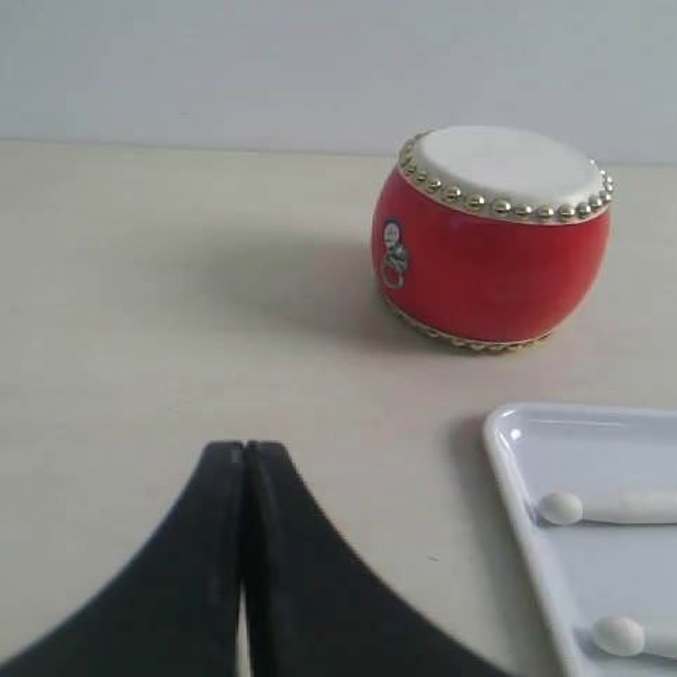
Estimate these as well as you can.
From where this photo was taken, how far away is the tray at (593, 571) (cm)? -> 31.1cm.
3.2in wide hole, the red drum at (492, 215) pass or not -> Nope.
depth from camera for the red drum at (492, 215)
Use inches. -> 15.0in.
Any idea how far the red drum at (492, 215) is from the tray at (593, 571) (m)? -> 0.183m.
